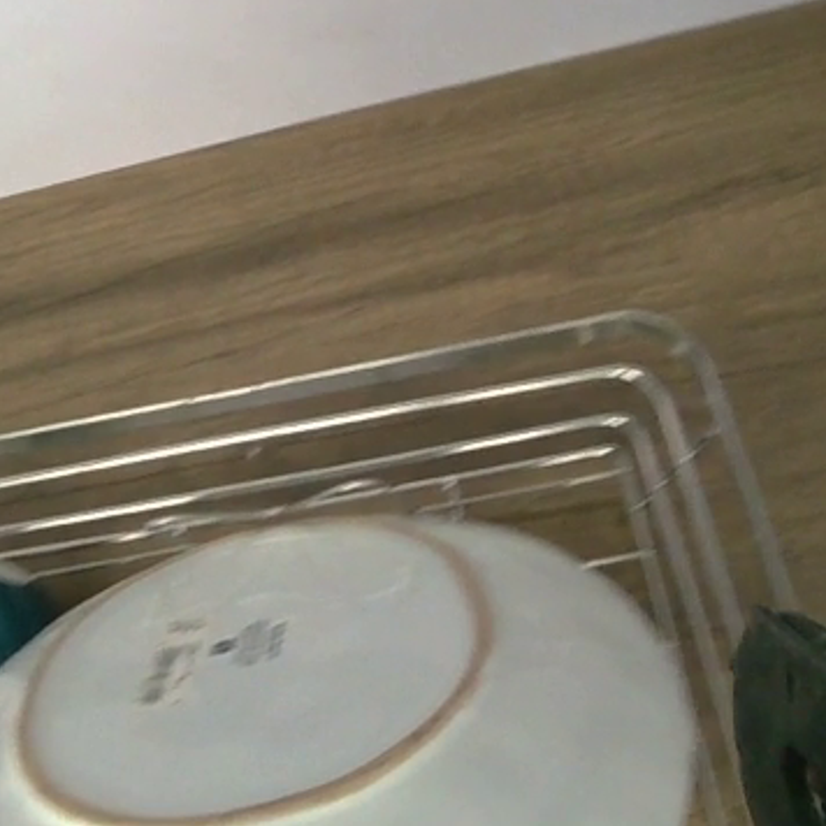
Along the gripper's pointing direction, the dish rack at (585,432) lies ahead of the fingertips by 0.243 m.
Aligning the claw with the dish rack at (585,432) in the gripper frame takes 0.102 m to the right and 0.116 m down.
